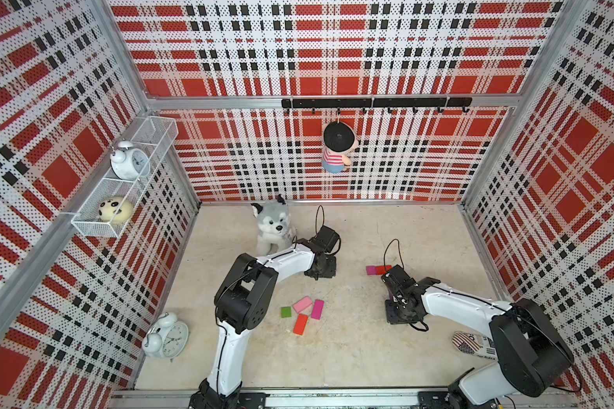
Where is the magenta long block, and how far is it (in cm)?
(317, 308), 93.4 cm
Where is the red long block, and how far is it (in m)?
(301, 320), 0.901 m
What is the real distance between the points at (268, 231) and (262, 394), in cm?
47.7
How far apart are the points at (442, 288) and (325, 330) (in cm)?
41.5
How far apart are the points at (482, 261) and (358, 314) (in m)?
0.533
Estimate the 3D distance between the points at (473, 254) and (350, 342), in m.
0.583
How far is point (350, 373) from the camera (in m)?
0.813
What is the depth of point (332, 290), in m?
0.977
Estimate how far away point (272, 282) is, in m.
0.547
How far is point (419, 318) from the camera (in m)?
0.809
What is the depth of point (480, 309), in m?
0.517
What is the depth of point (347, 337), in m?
0.877
